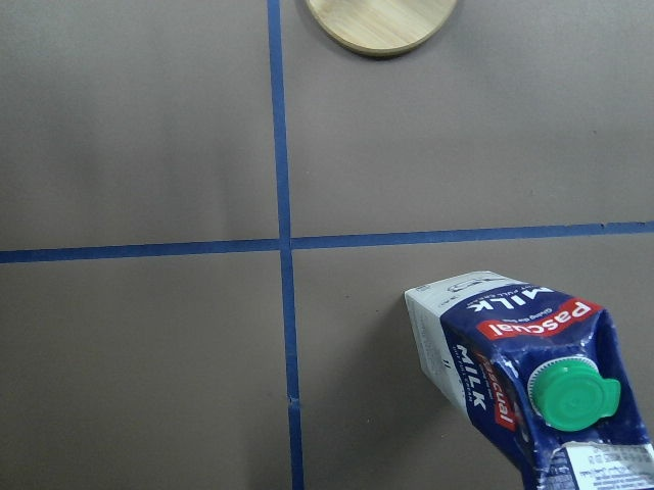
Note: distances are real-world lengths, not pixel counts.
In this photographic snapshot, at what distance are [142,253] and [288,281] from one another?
0.12m

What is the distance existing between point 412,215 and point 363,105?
0.10 m

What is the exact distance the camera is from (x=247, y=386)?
0.40 meters

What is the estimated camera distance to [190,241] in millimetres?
386

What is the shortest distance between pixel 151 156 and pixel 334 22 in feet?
0.58

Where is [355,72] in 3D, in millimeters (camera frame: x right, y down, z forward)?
(22, -140, 380)

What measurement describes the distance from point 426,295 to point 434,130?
136 mm

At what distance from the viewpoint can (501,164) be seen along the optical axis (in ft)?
1.27

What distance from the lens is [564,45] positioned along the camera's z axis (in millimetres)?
383

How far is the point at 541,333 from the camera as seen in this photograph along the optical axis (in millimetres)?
228

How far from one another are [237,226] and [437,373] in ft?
0.63

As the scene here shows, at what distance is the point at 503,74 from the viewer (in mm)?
383

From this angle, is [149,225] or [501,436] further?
[149,225]

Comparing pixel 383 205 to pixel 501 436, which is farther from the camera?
pixel 383 205

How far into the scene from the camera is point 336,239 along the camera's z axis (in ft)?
1.28

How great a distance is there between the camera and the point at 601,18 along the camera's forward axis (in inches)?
15.03

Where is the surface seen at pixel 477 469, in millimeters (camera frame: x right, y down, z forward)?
(129, 190, 407)

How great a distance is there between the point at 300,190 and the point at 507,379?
22.8 cm

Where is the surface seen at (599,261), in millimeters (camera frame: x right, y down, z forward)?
(227, 12, 396)

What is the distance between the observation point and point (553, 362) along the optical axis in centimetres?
21.1
